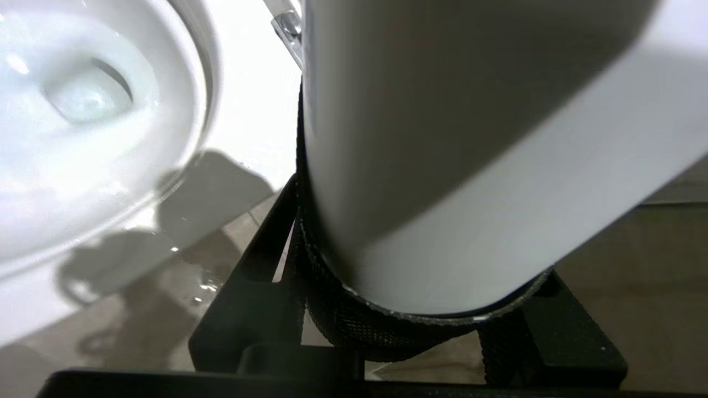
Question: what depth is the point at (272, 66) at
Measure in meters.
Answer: Roughly 0.364 m

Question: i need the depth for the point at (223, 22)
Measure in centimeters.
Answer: Roughly 34.0 cm

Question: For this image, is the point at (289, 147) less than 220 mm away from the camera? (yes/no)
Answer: No

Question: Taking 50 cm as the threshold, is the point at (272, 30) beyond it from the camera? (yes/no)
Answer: No

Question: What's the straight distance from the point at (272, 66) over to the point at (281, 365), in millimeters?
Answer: Roughly 351 mm

